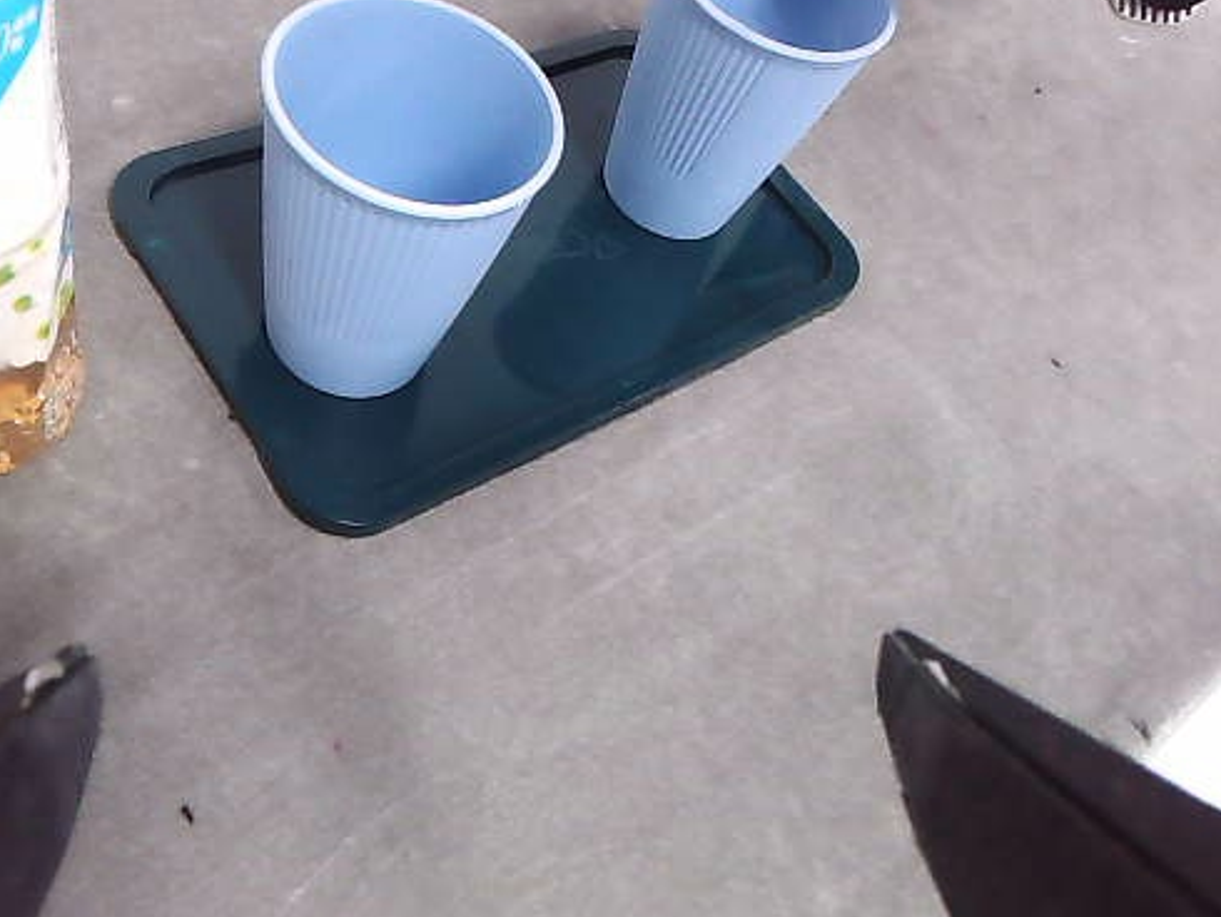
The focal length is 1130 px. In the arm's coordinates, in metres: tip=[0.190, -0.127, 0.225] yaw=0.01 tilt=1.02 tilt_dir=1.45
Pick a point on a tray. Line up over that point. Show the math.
Tray: at (499, 387)
Going straight down, the gripper lands: below the image
Gap right in the image ≈ 0.043 m
Gap up in the image ≈ 0.193 m
Image right, in the arm's axes = (cos(yaw), sin(yaw)) = (cos(0.01), sin(0.01)) = (1.000, 0.010)
Image up, in the arm's axes = (-sin(yaw), cos(yaw)) = (-0.010, 1.000)
Move = gap right × image right + gap up × image up = 0.043 × (1.000, 0.010) + 0.193 × (-0.010, 1.000) = (0.041, 0.193) m
Goal = tip + move = (0.190, -0.127) + (0.041, 0.193) = (0.231, 0.066) m
Length of the move = √(0.041² + 0.193²) = 0.197 m
Lined up already (within 0.02 m)? 0.197 ≥ 0.02, so no
